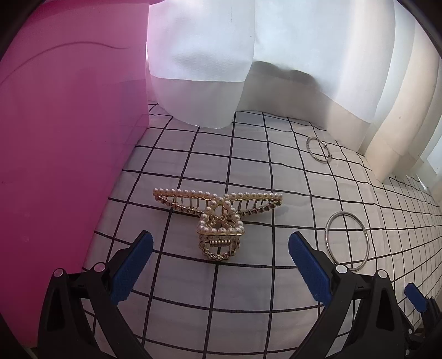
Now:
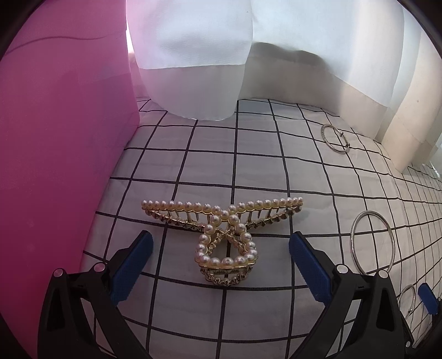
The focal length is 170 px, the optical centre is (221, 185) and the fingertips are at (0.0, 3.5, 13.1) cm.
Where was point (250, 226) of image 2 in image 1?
[239, 214]
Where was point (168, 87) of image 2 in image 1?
[176, 96]
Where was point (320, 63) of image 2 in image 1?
[311, 82]
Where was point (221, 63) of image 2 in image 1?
[224, 80]
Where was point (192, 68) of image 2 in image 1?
[199, 82]
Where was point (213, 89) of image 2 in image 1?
[215, 102]
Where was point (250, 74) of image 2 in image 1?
[248, 90]
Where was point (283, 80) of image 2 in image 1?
[277, 96]
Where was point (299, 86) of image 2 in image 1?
[291, 102]
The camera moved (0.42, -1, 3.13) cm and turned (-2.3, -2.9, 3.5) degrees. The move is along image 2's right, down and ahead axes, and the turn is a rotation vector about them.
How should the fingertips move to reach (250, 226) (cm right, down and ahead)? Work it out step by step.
Match in image 1: (239, 214)
Lens distortion: small
Without the rotation = (239, 214) rotated by (2.3, 2.9, -3.5) degrees = (249, 206)
Shift in y = 206 − 226 = -20 px
Pixels from centre = 206 − 185 = 21 px
Depth = (focal length × move down − pixels from centre × move ahead) / shift = (170 × (-1) − 21 × 3.13) / (-20) = (-170 − 65.73) / (-20) = -235.73 / (-20) = 11.8 cm
Right of the camera ≈ 2.1 cm
Down from the camera ≈ 3.0 cm
From the fingertips = (right, down, depth) − fingertips = (2.1, 3.0, 11.8) − (0.0, 3.5, 13.1) = (2.1, -0.5, -1.3) cm
Would closing now pinch that exact spot? maybe
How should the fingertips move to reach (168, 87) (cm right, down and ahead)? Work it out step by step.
Match in image 1: (176, 96)
Lens distortion: too large to triangulate
Depth ≈ 16.7 cm
Right of the camera ≈ -6.1 cm
Down from the camera ≈ -11.4 cm
From the fingertips = (right, down, depth) − fingertips = (-6.1, -11.4, 16.7) − (0.0, 3.5, 13.1) = (-6.1, -14.9, 3.6) cm
Would closing now pinch that exact spot? no
